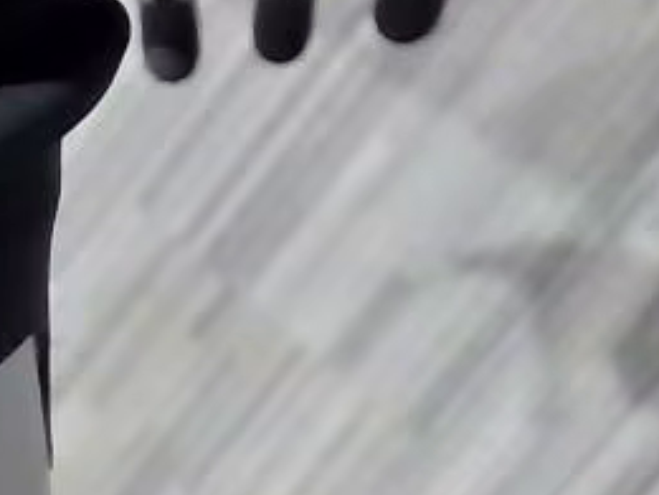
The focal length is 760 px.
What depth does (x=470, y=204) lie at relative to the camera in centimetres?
59.5

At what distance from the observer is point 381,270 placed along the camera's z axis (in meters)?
0.605

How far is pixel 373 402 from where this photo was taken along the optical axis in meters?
0.606

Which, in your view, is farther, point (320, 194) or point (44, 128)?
point (320, 194)

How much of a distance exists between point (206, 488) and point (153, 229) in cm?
20.6

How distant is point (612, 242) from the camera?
581 mm

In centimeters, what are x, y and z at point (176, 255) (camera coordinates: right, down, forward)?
(-12.7, 0.6, 63.2)

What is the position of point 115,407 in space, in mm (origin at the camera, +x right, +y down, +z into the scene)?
(-176, 130, 637)

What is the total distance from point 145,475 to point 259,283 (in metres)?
0.179

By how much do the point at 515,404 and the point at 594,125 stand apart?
20.7cm

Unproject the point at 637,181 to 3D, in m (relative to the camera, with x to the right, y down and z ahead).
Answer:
(0.214, -0.049, 0.578)

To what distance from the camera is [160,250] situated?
2.080 ft

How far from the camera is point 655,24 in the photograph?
574 millimetres

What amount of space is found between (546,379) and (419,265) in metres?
0.115

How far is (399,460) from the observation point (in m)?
0.602

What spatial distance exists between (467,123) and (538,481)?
255mm

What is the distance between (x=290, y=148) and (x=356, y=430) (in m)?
0.219

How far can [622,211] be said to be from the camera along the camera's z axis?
1.900ft

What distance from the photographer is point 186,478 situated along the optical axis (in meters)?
0.628
